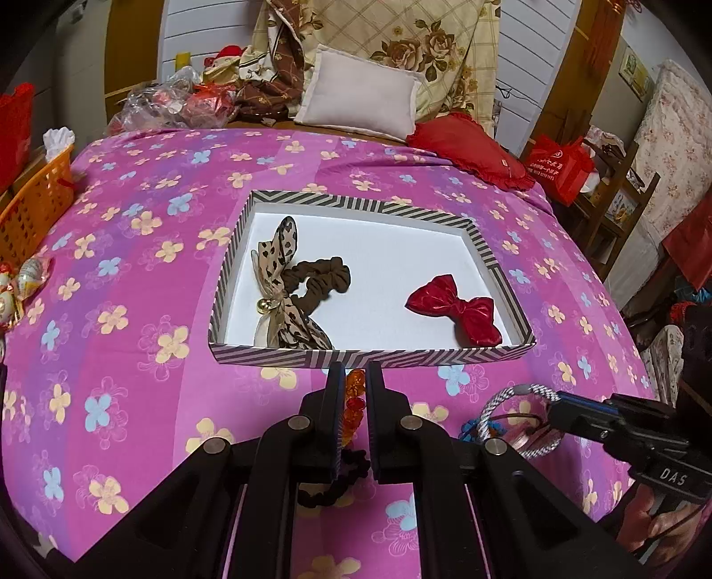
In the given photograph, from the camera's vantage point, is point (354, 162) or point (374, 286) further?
point (354, 162)

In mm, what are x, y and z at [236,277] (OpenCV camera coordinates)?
(-125, -23, 266)

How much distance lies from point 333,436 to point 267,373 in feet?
0.521

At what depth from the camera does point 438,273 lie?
343mm

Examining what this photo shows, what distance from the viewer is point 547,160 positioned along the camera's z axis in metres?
0.937

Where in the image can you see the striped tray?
[372, 356]

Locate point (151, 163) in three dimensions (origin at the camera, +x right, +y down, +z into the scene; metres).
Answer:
(-0.429, -0.286, 0.401)

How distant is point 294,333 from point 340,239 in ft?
0.529

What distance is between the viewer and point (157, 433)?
158mm

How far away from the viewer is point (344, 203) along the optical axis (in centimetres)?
35.3

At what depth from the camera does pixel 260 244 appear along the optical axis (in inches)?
9.96

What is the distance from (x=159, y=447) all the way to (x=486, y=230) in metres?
0.564

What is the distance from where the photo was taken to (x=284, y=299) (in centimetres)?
24.4

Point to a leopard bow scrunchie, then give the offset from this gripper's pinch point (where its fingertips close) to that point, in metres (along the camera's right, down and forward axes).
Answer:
[285, 285], offset (-0.068, -0.048, 0.127)

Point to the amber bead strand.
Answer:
(354, 401)

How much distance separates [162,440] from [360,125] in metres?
0.918

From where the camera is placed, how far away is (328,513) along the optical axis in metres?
0.156

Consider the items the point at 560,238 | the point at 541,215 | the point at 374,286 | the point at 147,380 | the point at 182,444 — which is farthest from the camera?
the point at 541,215

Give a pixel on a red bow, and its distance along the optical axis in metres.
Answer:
(454,307), 0.289 metres

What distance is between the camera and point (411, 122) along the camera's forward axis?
79.4 cm

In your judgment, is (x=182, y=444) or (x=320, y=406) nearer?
(x=320, y=406)
